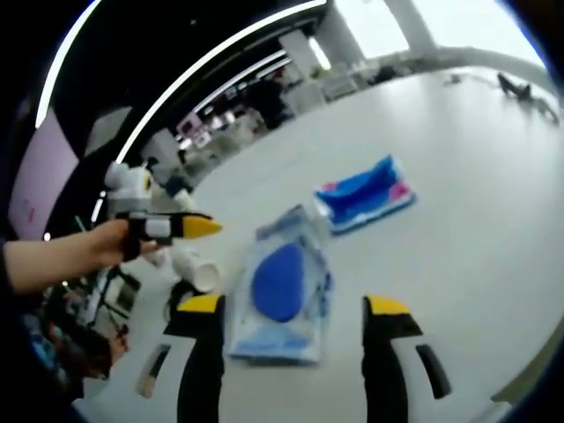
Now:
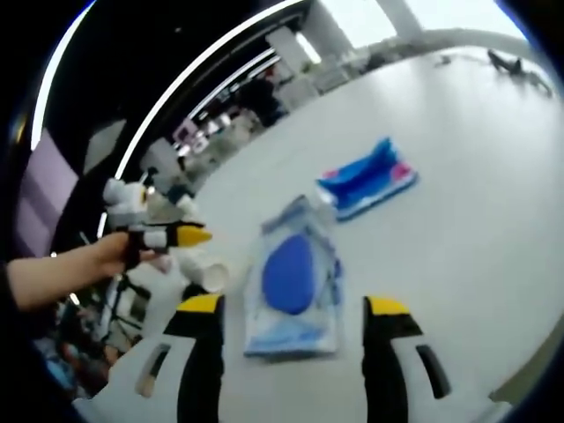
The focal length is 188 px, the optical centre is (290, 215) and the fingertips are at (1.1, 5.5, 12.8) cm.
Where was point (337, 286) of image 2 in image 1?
[326, 299]
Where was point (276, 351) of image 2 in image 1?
[260, 355]
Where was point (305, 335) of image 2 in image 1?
[290, 343]
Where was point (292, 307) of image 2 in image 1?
[279, 315]
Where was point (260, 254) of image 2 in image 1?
[253, 259]
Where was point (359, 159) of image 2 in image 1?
[359, 175]
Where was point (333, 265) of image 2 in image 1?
[324, 278]
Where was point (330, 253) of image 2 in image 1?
[322, 266]
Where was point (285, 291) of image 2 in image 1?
[275, 298]
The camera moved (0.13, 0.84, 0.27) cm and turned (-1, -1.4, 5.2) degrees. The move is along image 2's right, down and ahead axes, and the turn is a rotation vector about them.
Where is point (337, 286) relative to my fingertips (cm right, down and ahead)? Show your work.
Same point in image 1: (326, 299)
Lens distortion: small
With the camera's turn undone = (326, 299) rotated by (1, 1.4, -5.2) degrees = (338, 292)
Shift in y = 292 - 286 = 6 px, too small to triangulate
Estimated depth ≈ 17.9 cm
Right of the camera ≈ 4.9 cm
Down from the camera ≈ 7.4 cm
Offset = (right, down, depth) - fingertips = (4.9, 7.4, 17.9) - (1.1, 5.5, 12.8) = (3.8, 1.9, 5.1) cm
Between the fingers? no
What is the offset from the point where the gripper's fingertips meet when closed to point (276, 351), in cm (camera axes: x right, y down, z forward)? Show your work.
Same point in image 1: (260, 355)
Lens distortion: too large to triangulate
Estimated depth ≈ 15.0 cm
Right of the camera ≈ -1.4 cm
Down from the camera ≈ 13.5 cm
Offset = (right, down, depth) - fingertips = (-1.4, 13.5, 15.0) - (1.1, 5.5, 12.8) = (-2.5, 8.0, 2.2) cm
Between the fingers? no
